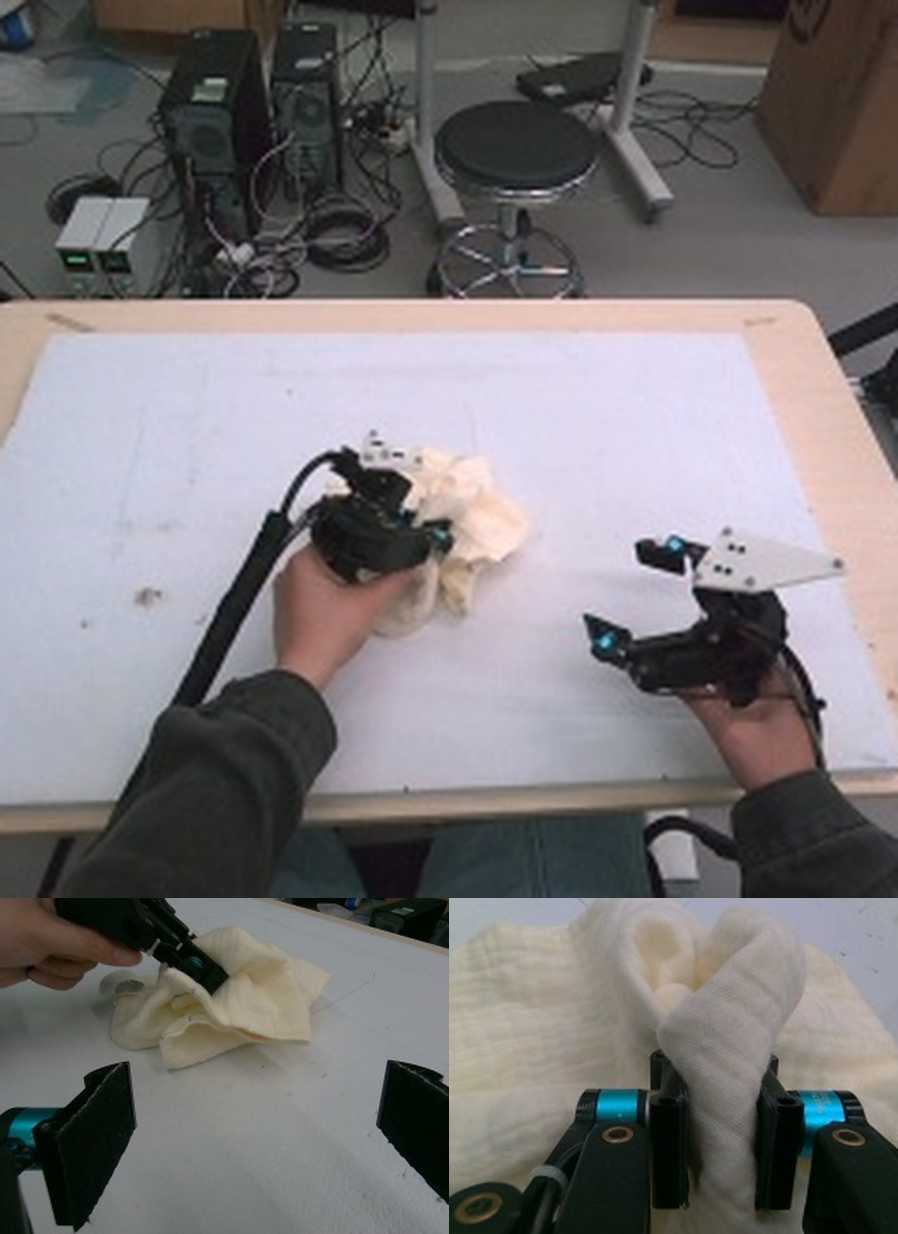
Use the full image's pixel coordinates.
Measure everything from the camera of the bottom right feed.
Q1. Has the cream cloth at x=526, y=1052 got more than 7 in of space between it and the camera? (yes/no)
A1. No.

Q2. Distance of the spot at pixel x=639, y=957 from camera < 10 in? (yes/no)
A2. Yes.

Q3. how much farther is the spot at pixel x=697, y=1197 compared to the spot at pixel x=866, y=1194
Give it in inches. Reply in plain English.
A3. The depth offset of the spot at pixel x=697, y=1197 relative to the spot at pixel x=866, y=1194 is 1.1 in.

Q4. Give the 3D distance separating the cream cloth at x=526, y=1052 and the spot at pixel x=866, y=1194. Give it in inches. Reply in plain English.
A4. The cream cloth at x=526, y=1052 and the spot at pixel x=866, y=1194 sit about 4.5 in from each other.

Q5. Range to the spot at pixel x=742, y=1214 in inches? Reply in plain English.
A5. Relative to the camera, the spot at pixel x=742, y=1214 sits at a depth of 3.2 in.

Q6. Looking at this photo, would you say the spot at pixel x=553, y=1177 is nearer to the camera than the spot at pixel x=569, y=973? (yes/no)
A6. Yes.

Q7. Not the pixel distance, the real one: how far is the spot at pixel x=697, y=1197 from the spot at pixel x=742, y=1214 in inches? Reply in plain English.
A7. The spot at pixel x=742, y=1214 lies at a distance from the spot at pixel x=697, y=1197 of about 0.4 in.

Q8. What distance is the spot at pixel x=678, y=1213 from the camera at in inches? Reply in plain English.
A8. The photo places the spot at pixel x=678, y=1213 at a depth of 3.4 in.

